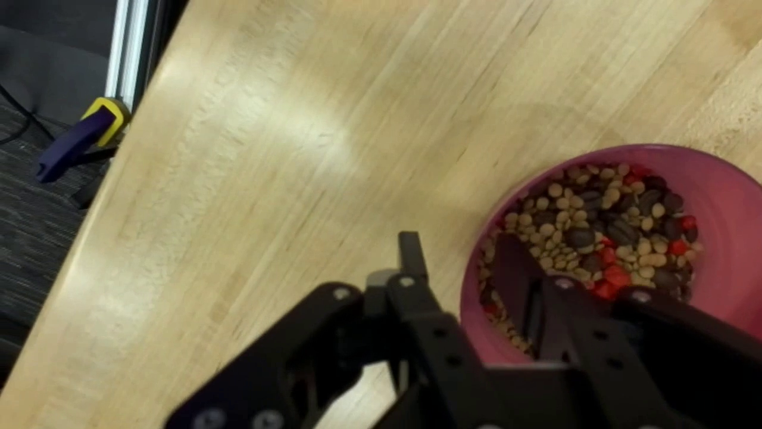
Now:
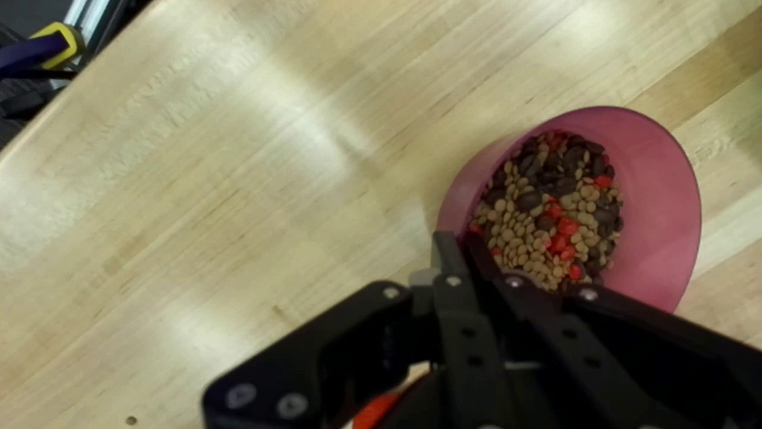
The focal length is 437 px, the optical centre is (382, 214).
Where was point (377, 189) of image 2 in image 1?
[477, 143]
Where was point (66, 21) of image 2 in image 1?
[107, 94]
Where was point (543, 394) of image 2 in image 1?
on the gripper
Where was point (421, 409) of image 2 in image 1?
on the gripper
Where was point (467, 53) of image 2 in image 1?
out of view
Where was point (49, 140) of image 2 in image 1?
[122, 199]
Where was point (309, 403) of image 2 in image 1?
on the gripper
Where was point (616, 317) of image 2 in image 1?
on the gripper
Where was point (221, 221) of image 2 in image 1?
[315, 233]
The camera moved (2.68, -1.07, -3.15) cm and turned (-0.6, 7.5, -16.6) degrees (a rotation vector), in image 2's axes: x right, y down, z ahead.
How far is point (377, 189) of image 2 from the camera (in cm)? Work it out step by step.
Match in image 1: (477, 143)
Lens distortion: small
With the camera's turn undone = (477, 143) rotated by (0.6, -7.5, 16.6) degrees = (436, 161)
Disparity in x = 436 - 377 = 59 px
Pixels from centre = 436 - 382 = 54 px
Depth = (focal length · move right - pixels from centre · move ahead) / disparity = (437 · 2.68 - 54 · (-3.15)) / 59 = (1171.16 - (-170.1)) / 59 = 1341.26 / 59 = 22.7 cm
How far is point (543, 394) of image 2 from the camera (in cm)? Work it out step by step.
Match in image 1: it moves with the camera, so can't triangulate
Estimated depth ≈ 8.7 cm
